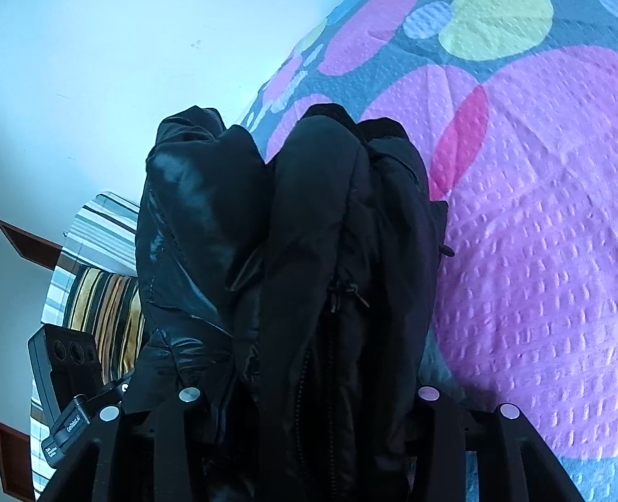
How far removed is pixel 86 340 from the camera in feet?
0.679

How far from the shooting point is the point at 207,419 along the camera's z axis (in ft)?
0.228

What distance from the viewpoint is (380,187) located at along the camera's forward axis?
91 mm

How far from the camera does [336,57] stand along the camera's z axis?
0.277m

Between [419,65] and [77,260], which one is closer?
[419,65]

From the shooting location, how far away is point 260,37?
458 mm

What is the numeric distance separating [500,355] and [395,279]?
4.9cm

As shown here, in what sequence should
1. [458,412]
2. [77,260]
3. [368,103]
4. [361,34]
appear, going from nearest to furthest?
[458,412]
[368,103]
[361,34]
[77,260]

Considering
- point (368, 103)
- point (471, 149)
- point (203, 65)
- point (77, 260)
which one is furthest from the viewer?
point (77, 260)

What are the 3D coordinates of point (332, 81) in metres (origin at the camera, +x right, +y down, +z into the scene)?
(0.025, -0.181, 0.263)

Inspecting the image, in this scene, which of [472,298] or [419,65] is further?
[419,65]

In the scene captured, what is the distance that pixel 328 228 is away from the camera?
79 millimetres

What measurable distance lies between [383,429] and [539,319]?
62 millimetres

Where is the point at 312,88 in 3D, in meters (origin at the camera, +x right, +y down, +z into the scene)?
(0.004, -0.194, 0.298)

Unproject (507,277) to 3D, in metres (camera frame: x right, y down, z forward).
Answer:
(0.072, 0.008, 0.084)

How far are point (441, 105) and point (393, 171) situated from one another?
0.089m

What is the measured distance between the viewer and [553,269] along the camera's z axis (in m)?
0.069

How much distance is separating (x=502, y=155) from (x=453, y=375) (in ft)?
0.311

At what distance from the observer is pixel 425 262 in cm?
8.2

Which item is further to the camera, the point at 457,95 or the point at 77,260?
the point at 77,260

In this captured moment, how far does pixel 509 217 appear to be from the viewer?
90mm

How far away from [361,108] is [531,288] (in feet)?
0.610

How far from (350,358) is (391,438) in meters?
0.026
